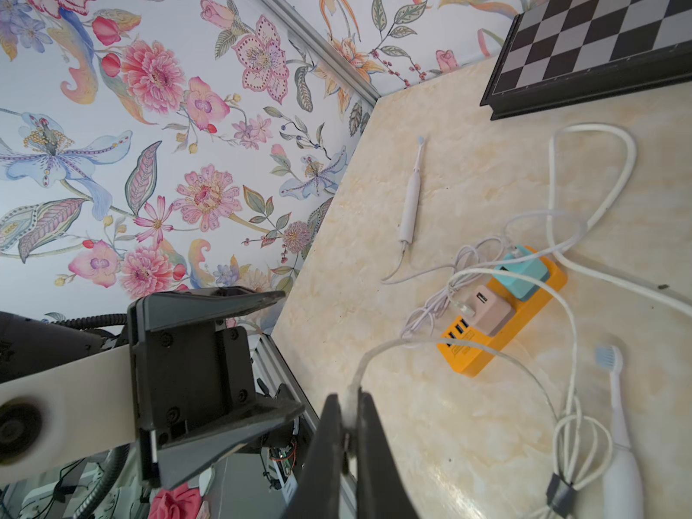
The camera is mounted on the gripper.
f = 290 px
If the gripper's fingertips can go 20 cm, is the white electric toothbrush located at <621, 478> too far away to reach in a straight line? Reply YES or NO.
YES
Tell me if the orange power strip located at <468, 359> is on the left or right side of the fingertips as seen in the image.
right
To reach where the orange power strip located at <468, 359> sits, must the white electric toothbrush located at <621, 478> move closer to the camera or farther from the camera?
farther
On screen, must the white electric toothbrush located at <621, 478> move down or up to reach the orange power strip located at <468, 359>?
up
